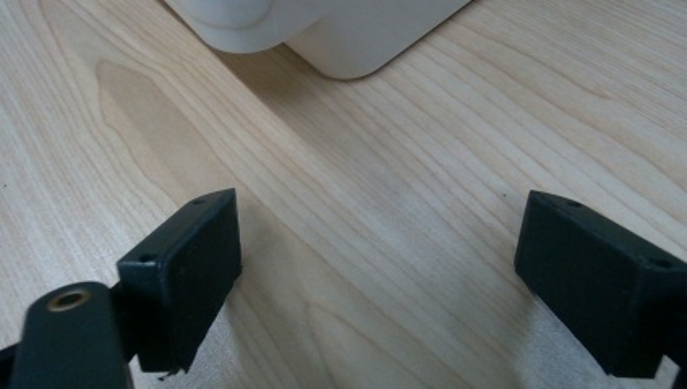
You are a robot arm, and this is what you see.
Query: Looking at this photo, is the spot @ (349, 31) farther from the camera than the point at (629, 33)? Write 1 for yes and 0 for no.
Result: 0
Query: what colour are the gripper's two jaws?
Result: black, or very dark
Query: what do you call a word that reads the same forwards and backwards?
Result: it's called a palindrome, like 'level'.
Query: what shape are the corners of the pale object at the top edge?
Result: smooth and rounded
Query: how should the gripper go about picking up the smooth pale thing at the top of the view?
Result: move closer, then grip it gently
Query: Can you tell how far the point at (242, 219) is from the camera? Reply in plain English.
Result: The depth is 10.8 cm.
